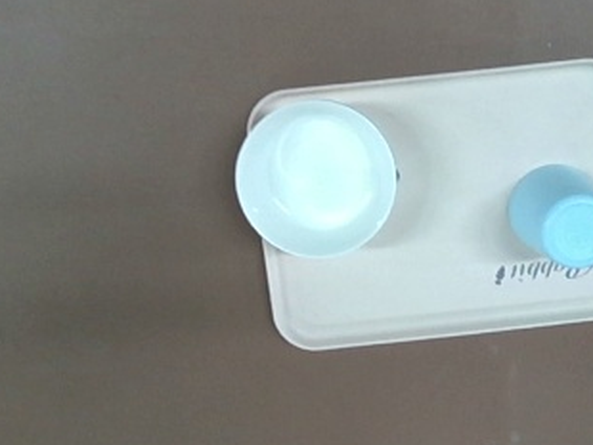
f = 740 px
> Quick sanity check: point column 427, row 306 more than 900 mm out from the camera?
No
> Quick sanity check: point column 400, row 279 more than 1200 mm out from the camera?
No
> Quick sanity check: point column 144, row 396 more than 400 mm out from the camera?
Yes
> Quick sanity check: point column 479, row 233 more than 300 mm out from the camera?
Yes
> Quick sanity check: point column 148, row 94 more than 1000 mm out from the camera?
No
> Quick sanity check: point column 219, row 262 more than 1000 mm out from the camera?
No
